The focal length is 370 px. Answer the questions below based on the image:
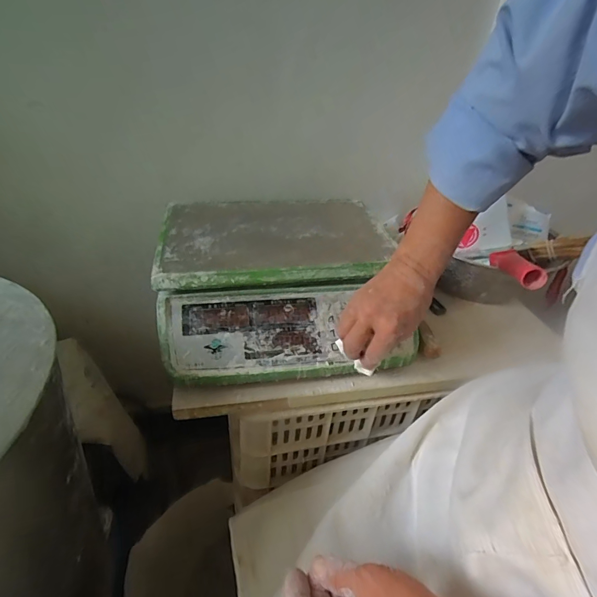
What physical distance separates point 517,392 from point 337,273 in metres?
0.233

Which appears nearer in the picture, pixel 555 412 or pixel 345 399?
pixel 555 412

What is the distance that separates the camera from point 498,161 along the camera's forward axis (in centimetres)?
34.4

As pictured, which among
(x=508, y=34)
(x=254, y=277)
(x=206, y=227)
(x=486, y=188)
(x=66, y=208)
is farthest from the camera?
(x=66, y=208)

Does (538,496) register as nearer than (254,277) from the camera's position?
Yes

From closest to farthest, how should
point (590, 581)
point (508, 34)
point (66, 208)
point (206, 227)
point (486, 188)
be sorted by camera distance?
point (590, 581) → point (508, 34) → point (486, 188) → point (206, 227) → point (66, 208)

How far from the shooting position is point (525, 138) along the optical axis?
1.085 feet

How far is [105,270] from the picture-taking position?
734 millimetres

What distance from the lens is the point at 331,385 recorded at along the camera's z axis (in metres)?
0.447

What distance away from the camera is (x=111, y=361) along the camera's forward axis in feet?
2.698

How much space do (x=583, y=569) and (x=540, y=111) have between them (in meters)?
0.323

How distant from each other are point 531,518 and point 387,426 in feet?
0.921

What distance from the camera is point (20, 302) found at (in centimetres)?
33.1

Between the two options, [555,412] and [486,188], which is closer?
[555,412]

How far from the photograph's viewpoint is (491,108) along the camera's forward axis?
0.325 meters

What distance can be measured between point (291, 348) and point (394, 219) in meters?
0.413

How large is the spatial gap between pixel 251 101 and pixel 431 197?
354 millimetres

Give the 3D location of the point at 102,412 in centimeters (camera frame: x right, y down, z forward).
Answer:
(-33.3, 19.4, 63.2)

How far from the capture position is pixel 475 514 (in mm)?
284

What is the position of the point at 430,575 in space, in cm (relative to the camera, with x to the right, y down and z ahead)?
(11.4, 24.0, 32.1)

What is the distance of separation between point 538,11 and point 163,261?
1.376 ft

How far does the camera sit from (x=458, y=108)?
35.2 cm

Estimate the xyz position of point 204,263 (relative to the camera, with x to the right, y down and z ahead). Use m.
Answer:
(-0.114, -0.043, 0.451)
